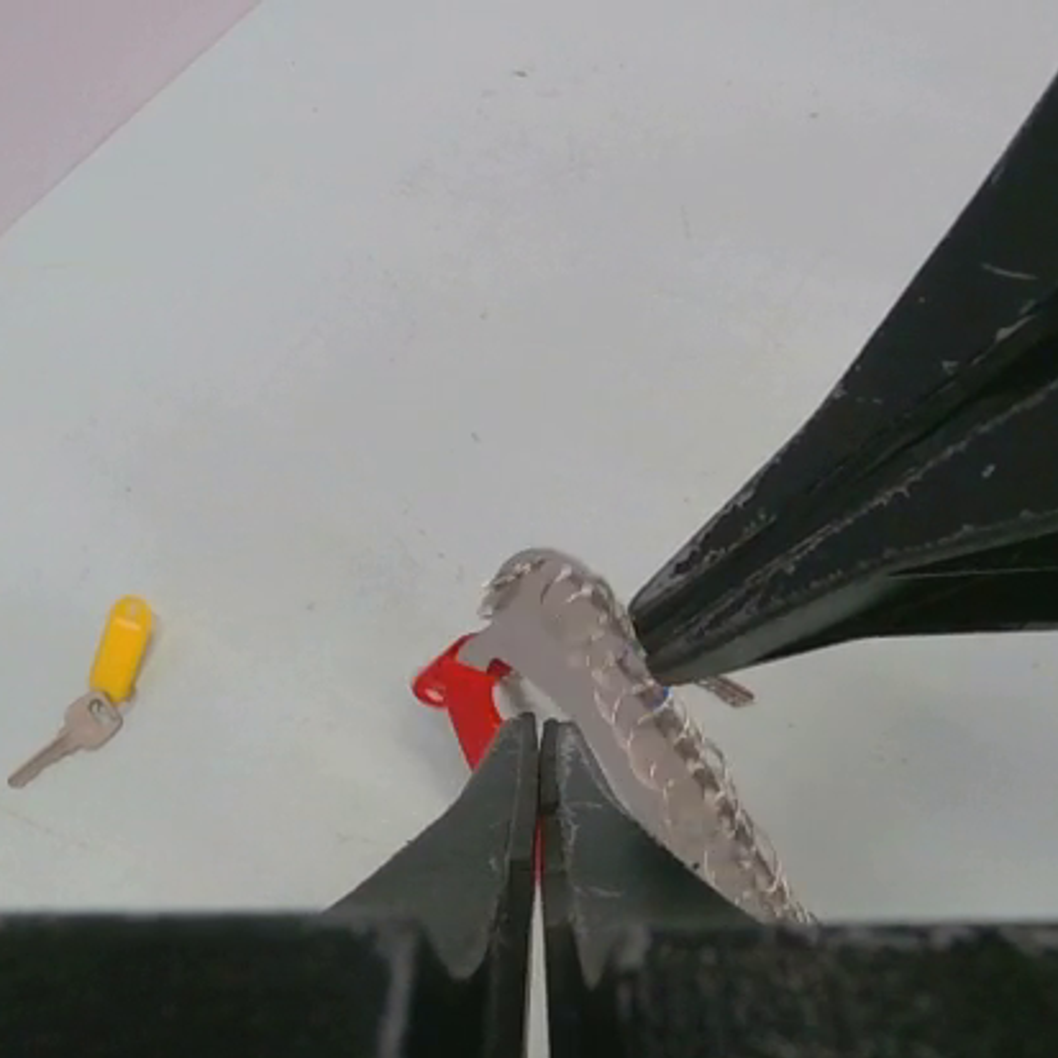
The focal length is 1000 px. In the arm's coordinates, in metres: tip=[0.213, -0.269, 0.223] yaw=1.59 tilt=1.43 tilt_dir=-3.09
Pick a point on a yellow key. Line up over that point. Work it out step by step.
Yellow key: pixel (126, 634)
Where the gripper would land: (667, 1009)
Gap right in the image ≈ -0.218 m
Gap up in the image ≈ 0.155 m
Image right, in the arm's axes = (cos(yaw), sin(yaw)) = (cos(1.59), sin(1.59)) = (-0.019, 1.000)
Image up, in the arm's axes = (-sin(yaw), cos(yaw)) = (-1.000, -0.019)
Move = gap right × image right + gap up × image up = -0.218 × (-0.019, 1.000) + 0.155 × (-1.000, -0.019) = (-0.151, -0.221) m
Goal = tip + move = (0.213, -0.269) + (-0.151, -0.221) = (0.062, -0.490) m
Distance to move = √((-0.151)² + (-0.221)²) = 0.268 m
Lined up already (within 0.02 m)? 0.268 ≥ 0.02, so no
